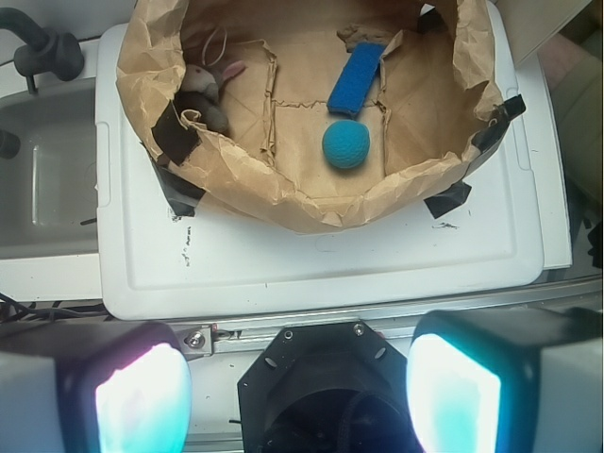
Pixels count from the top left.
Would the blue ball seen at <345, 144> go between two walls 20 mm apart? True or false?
false
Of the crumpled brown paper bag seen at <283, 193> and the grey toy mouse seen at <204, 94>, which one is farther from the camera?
the grey toy mouse
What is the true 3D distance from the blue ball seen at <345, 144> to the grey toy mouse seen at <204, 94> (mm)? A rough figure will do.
around 126 mm
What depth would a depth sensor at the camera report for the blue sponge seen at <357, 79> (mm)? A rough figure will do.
around 269 mm
